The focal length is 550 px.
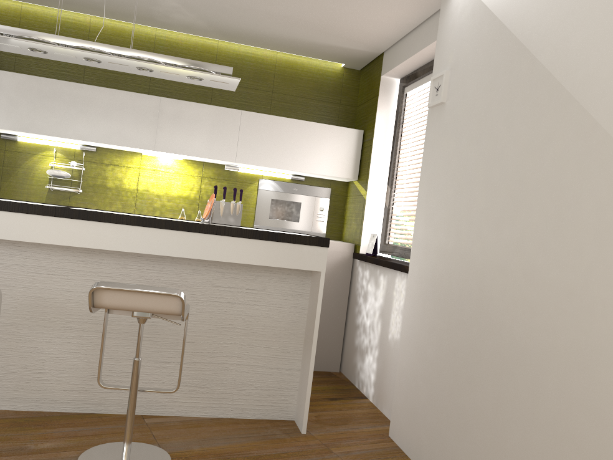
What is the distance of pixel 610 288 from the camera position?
178cm

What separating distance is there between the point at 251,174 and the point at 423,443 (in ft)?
9.14

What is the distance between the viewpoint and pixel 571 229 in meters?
1.99

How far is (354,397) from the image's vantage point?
400cm

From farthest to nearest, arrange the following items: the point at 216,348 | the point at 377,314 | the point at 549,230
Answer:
the point at 377,314, the point at 216,348, the point at 549,230

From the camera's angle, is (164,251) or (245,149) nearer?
(164,251)

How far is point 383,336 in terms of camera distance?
386 centimetres

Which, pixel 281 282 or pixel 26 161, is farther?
pixel 26 161

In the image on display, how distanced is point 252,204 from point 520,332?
3.06 metres

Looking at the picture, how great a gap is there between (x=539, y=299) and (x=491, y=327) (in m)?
0.34

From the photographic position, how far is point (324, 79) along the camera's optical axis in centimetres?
500

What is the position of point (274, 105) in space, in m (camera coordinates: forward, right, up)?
(4.90, -0.28, 1.10)

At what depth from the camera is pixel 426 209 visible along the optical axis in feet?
10.4

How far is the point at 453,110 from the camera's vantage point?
2.98 meters

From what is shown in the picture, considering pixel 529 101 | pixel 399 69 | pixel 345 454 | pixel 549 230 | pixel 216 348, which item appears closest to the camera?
pixel 549 230

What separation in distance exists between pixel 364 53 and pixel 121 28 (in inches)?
80.2

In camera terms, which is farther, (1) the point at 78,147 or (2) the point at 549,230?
(1) the point at 78,147

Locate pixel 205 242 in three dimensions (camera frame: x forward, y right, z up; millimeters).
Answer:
(3020, -550, -70)

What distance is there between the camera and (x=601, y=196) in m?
1.87

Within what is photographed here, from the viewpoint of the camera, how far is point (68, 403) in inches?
121

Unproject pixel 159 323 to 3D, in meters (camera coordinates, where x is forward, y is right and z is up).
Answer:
(3.18, -0.84, -0.54)

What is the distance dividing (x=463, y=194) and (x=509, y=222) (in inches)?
17.6

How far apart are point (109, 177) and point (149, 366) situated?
2026 millimetres
